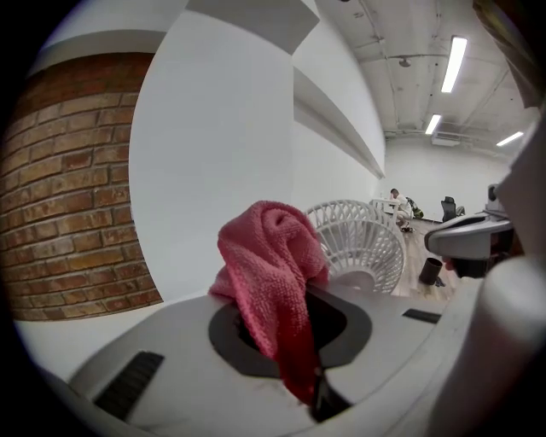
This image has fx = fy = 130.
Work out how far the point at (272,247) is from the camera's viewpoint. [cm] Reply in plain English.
It's 8.3 cm away.
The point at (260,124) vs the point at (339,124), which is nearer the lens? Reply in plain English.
The nearer one is the point at (260,124).
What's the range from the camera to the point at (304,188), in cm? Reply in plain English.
Around 75.7 cm.
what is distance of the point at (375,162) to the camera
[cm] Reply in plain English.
Maybe 194.5 cm.
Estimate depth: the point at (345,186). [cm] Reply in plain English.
The camera is 124.3 cm from the point at (345,186).
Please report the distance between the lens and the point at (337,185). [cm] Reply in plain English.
That's 110.2 cm.
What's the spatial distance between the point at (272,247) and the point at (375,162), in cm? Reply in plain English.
Somewhere around 270.0 cm.
